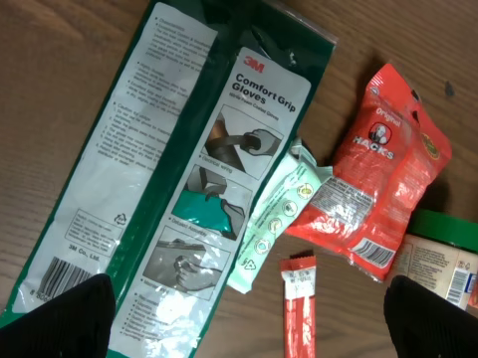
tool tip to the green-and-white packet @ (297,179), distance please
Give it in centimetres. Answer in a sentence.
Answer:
It's 16.8 cm.
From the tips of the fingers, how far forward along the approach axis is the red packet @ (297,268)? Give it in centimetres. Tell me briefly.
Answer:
15.0 cm ahead.
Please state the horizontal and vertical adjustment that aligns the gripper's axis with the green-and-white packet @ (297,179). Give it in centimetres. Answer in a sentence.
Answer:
It's 4.0 cm right and 4.0 cm down.
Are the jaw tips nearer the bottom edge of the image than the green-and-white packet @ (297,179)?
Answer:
Yes.
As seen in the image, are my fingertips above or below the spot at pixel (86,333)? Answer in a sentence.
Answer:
The fingertips appear above the spot at pixel (86,333) in the image.
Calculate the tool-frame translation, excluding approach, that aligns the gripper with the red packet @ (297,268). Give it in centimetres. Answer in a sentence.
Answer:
It's 4.4 cm right and 12.3 cm down.
